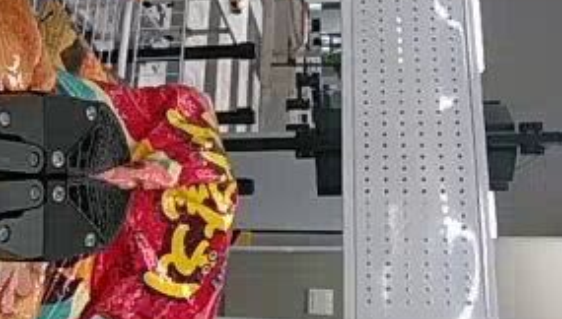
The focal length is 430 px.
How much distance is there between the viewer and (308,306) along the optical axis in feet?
6.96

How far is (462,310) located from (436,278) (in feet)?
0.16

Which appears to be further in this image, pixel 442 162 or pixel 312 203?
pixel 312 203

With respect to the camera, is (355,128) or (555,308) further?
(555,308)

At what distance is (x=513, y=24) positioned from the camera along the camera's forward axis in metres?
3.18

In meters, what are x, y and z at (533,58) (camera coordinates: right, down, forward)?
(1.746, -0.702, 2.985)

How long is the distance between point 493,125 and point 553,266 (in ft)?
3.20

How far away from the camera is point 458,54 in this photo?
62.0 centimetres

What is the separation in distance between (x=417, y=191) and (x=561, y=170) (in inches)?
100.73

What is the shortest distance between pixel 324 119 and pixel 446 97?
1018 millimetres

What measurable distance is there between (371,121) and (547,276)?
1917 millimetres

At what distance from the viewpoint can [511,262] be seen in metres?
2.06

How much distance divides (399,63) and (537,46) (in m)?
2.90

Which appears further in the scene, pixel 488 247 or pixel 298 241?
pixel 298 241

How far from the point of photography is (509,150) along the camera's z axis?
58.31 inches

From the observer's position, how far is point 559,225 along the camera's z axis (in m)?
2.58

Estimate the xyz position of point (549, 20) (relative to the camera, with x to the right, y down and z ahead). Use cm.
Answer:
(176.8, -91.6, 285.2)

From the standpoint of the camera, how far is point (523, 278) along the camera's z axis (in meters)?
2.03

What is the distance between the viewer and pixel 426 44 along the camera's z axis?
62.7 cm

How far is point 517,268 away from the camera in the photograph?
204.6cm

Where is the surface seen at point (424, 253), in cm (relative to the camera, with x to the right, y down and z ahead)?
(18.7, 12.2, 55.4)
